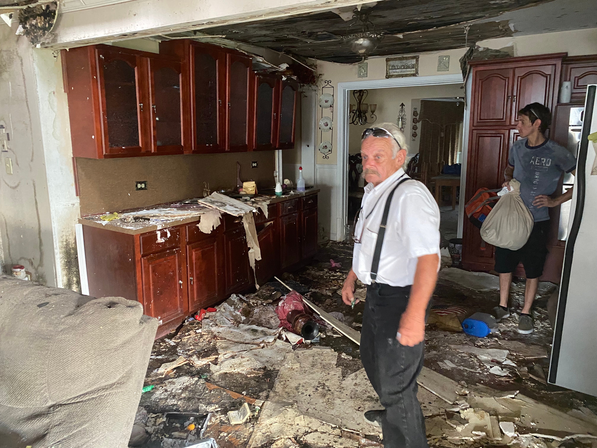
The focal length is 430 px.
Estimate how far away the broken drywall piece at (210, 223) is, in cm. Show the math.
Edge pixels: (209, 211), (209, 233)
True size ≈ 17.8 cm
Size in the image = 233 − 211 = 22 px
Distance = focal length × true size / size in the image = 430 × 17.8 / 22 = 347.9 cm
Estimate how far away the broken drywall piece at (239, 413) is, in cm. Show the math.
Edge pixels: (229, 420), (249, 409)
True size ≈ 12.6 cm
Size in the image = √((249 − 229)² + (420 − 409)²) = 23 px
Distance = focal length × true size / size in the image = 430 × 12.6 / 23 = 235.6 cm
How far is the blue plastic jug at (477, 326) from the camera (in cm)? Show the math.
Edge pixels: (461, 324), (497, 324)
True size ≈ 28.1 cm
Size in the image = 497 − 461 = 36 px
Distance = focal length × true size / size in the image = 430 × 28.1 / 36 = 335.6 cm
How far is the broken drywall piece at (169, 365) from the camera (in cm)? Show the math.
Edge pixels: (157, 373), (184, 357)
True size ≈ 20.8 cm
Size in the image = √((184 − 157)² + (373 − 357)²) = 31 px
Distance = focal length × true size / size in the image = 430 × 20.8 / 31 = 288.5 cm
